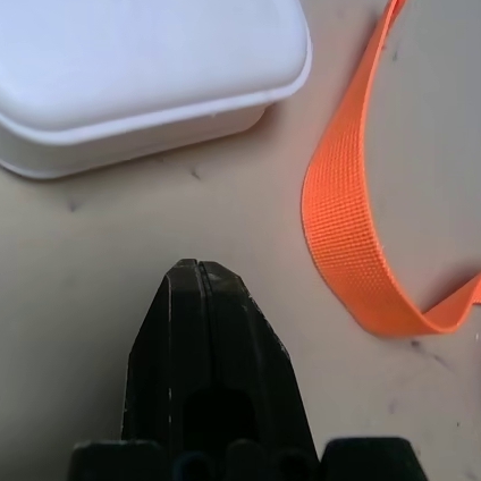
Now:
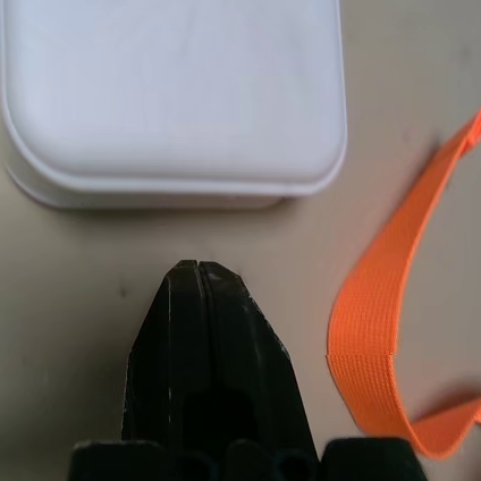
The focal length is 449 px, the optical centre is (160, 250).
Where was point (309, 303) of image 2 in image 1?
[274, 201]
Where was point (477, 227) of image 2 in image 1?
[433, 100]
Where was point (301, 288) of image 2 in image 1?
[262, 187]
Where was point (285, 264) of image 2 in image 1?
[240, 166]
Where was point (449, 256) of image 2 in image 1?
[411, 134]
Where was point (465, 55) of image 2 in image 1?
out of view
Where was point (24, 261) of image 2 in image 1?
out of view
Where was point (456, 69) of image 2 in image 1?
out of view
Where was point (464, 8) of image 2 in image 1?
out of view
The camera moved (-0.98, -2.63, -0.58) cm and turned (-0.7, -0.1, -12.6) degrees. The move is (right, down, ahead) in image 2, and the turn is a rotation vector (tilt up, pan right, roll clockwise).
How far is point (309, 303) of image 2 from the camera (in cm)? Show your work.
Match in image 1: (274, 201)
Lens distortion: small
With the camera's turn undone = (274, 201) rotated by (0.7, 0.1, 12.6) degrees = (284, 222)
Parallax in y = 222 − 303 = -81 px
Pixels from centre = 222 − 250 = -28 px
Depth = (focal length × move down − pixels from centre × move ahead) / parallax = (449 × (-2.63) − (-28) × (-0.58)) / (-81) = (-1180.87 − 16.24) / (-81) = -1197.11 / (-81) = 14.8 cm
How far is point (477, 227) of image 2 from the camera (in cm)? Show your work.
Match in image 1: (433, 100)
Lens distortion: small
With the camera's turn undone = (433, 100) rotated by (0.7, 0.1, 12.6) degrees = (462, 157)
Parallax in y = 157 − 227 = -70 px
Pixels from centre = 157 − 250 = -93 px
Depth = (focal length × move down − pixels from centre × move ahead) / parallax = (449 × (-2.63) − (-93) × (-0.58)) / (-70) = (-1180.87 − 53.94) / (-70) = -1234.81 / (-70) = 17.6 cm
